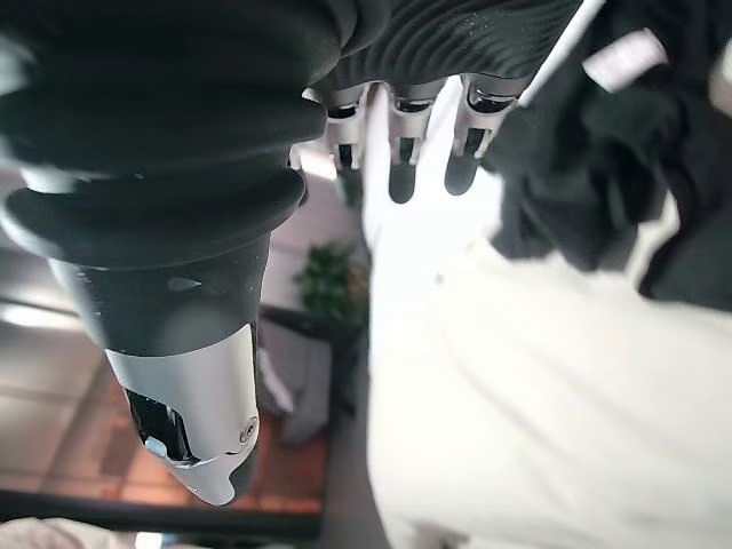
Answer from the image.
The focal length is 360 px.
What's the depth of point <405, 506> in this frame (centimeters)? 73.6
Camera distance of point <472, 351> (centimeters)? 57.1
which of point <458, 420> and point <381, 60> does the camera see from farther away point <458, 420>
